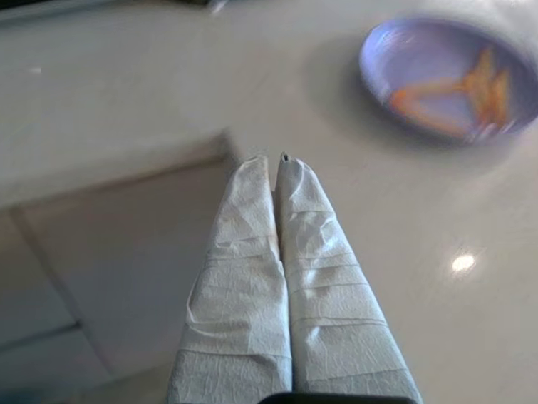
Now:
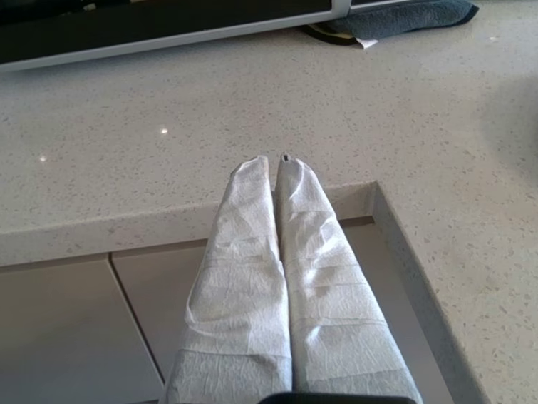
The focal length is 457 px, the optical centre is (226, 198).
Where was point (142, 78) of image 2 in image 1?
[19, 41]
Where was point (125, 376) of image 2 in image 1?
[38, 307]
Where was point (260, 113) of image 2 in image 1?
[131, 73]
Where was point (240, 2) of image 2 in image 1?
out of view
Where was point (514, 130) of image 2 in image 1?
[326, 82]
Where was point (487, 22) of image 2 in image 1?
out of view
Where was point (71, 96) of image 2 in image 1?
out of view
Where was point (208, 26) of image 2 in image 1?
out of view
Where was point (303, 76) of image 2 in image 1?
[166, 38]
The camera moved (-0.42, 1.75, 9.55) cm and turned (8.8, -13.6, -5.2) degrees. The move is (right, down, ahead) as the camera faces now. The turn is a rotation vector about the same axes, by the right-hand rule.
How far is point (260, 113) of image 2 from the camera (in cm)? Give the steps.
In image 1: (131, 73)
Lens distortion: small
Corrected for the turn = (131, 73) rotated by (-8.8, 13.6, 5.2) degrees = (250, 145)
Shift in y = 145 - 113 = 32 px
Pixels from centre = 145 - 198 = -53 px
Depth = (focal length · move down - pixels from centre · move ahead) / shift = (457 · 1.75 - (-53) · 9.55) / 32 = (799.75 - (-506.15)) / 32 = 1305.9 / 32 = 40.8 cm
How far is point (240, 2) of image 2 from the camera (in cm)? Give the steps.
In image 1: out of view, so can't triangulate
Estimated depth ≈ 45.1 cm
